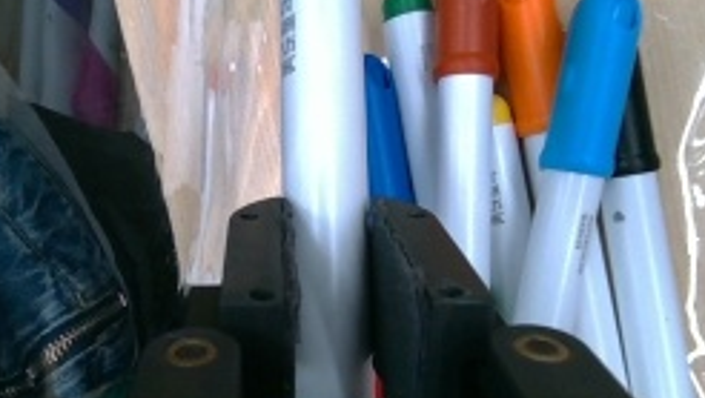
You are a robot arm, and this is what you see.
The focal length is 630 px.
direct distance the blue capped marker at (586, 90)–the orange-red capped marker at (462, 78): 29 mm
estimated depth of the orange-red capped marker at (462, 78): 167 mm
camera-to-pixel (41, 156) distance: 257 mm
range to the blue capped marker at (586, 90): 157 mm
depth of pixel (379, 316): 92 mm
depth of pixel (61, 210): 252 mm
